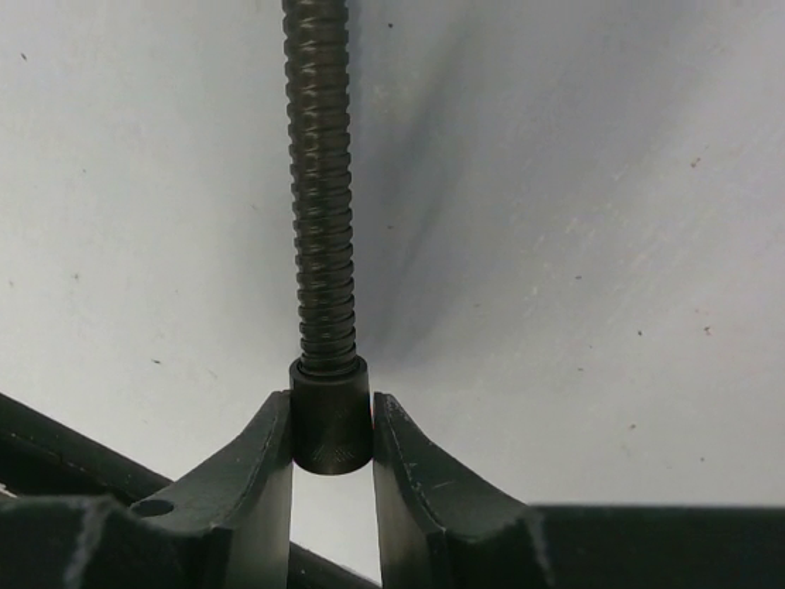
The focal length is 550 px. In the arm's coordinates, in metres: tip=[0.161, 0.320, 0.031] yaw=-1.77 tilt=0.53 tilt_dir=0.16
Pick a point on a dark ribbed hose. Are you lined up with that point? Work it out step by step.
Dark ribbed hose: at (328, 380)
Where the gripper would land: (335, 405)
Offset right in the image ≈ 0.002 m
Offset up in the image ≈ 0.014 m
Image right, in the arm's axes = (cos(yaw), sin(yaw)) = (cos(-1.77), sin(-1.77)) = (-0.198, -0.980)
Image up, in the arm's axes = (-sin(yaw), cos(yaw)) = (0.980, -0.198)
Move = offset right × image right + offset up × image up = 0.002 × (-0.198, -0.980) + 0.014 × (0.980, -0.198) = (0.013, -0.005) m
New position = tip + move = (0.161, 0.320) + (0.013, -0.005) = (0.174, 0.315) m
Length of the move = √(0.013² + (-0.005)²) = 0.014 m
Lined up (within 0.02 m)? 0.014 < 0.02, so yes
